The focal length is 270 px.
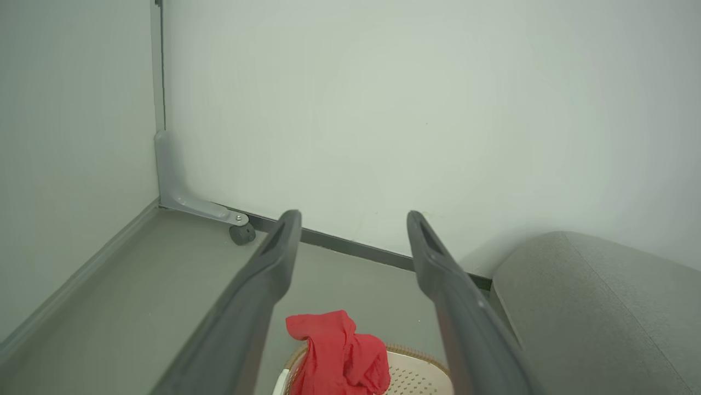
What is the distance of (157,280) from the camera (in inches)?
21.95

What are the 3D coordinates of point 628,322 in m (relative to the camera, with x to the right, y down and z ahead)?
(0.479, 0.192, 0.432)

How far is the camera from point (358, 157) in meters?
0.618

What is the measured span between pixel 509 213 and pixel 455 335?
2.373 feet

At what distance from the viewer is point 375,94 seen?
536 mm

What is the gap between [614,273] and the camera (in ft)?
1.662

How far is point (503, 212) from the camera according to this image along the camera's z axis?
0.683m

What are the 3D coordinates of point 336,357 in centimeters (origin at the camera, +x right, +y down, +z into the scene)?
(-2.5, 23.2, 41.8)

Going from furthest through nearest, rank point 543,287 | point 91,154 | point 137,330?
point 543,287, point 137,330, point 91,154

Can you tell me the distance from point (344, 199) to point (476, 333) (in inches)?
24.72

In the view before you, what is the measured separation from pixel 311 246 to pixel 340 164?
0.907ft

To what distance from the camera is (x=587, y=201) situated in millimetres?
646

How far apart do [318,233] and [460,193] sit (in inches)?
15.56

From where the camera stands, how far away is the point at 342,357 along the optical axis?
1.385 feet

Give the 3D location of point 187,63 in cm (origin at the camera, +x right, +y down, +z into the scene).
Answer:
(-33.2, -29.9, 51.6)

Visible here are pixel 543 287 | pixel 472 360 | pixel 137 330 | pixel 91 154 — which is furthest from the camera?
pixel 543 287

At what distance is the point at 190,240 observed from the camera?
0.659 meters

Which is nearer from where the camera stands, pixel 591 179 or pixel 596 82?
pixel 596 82

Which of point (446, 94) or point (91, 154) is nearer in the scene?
point (91, 154)

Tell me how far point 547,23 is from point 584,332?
22.36 inches

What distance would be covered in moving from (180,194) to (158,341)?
1.093ft

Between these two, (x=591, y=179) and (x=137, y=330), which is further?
(x=591, y=179)

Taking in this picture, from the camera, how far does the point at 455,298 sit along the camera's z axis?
0.254 feet
